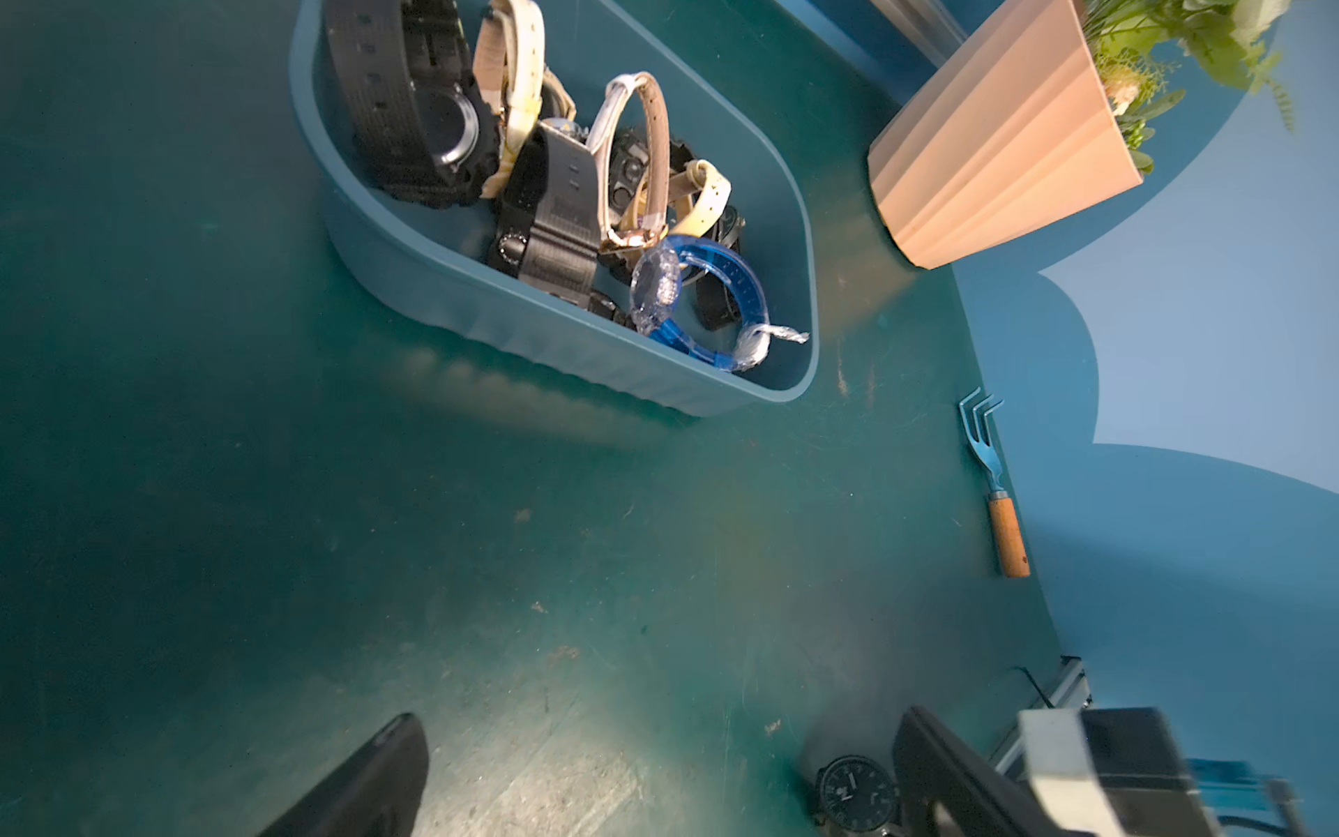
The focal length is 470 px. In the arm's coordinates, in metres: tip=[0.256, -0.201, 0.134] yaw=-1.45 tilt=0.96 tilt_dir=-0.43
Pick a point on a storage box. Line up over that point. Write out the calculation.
Storage box: at (542, 326)
Where the gripper would land: (481, 658)
Gap right in the picture ≈ -0.004 m
Gap up in the picture ≈ 0.116 m
Picture right, in the arm's axes = (cos(yaw), sin(yaw)) = (cos(-1.45), sin(-1.45)) = (0.121, -0.993)
Picture up, in the arm's axes = (-sin(yaw), cos(yaw)) = (0.993, 0.121)
Move = gap right × picture right + gap up × picture up = -0.004 × (0.121, -0.993) + 0.116 × (0.993, 0.121) = (0.115, 0.018) m
Target = tip + move = (0.256, -0.201) + (0.115, 0.018) = (0.371, -0.183) m
Distance to move = √(0.115² + 0.018²) = 0.116 m
Lined up to begin with (within 0.02 m)? 0.116 ≥ 0.02, so no
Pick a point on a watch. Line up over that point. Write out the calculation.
Watch: at (856, 793)
Where the gripper would land: (481, 658)
Gap right in the picture ≈ 0.206 m
Gap up in the picture ≈ -0.076 m
Picture right, in the arm's axes = (cos(yaw), sin(yaw)) = (cos(-1.45), sin(-1.45)) = (0.121, -0.993)
Picture up, in the arm's axes = (-sin(yaw), cos(yaw)) = (0.993, 0.121)
Move = gap right × picture right + gap up × picture up = 0.206 × (0.121, -0.993) + (-0.076) × (0.993, 0.121) = (-0.051, -0.214) m
Target = tip + move = (0.256, -0.201) + (-0.051, -0.214) = (0.205, -0.415) m
Distance to move = √((-0.051)² + (-0.214)²) = 0.220 m
Lined up to begin with (within 0.02 m)? 0.220 ≥ 0.02, so no
